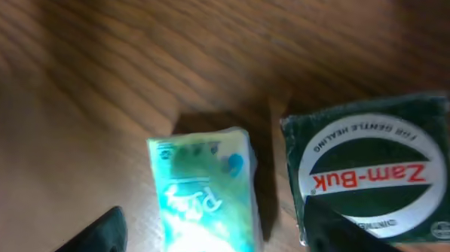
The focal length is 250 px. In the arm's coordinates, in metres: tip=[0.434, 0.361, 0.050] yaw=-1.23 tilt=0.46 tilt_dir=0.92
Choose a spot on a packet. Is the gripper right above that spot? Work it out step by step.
Packet: at (203, 162)
Where the gripper would land: (219, 203)
Gap right in the image ~ -0.008 m
Gap up in the image ~ 0.020 m
Image right, in the arm's axes = (cos(yaw), sin(yaw)) = (cos(-1.23), sin(-1.23)) = (0.334, -0.942)
Image up, in the arm's axes = (-sin(yaw), cos(yaw)) = (0.942, 0.334)
Move = gap right * image right + gap up * image up = -0.008 * (0.334, -0.942) + 0.020 * (0.942, 0.334) = (0.016, 0.014) m
Target = tip + move = (0.434, 0.361) + (0.016, 0.014) = (0.450, 0.375) m
Length of the move = sqrt(0.016**2 + 0.014**2) = 0.021 m
Lined up (within 0.02 m)? 0.021 >= 0.02, so no
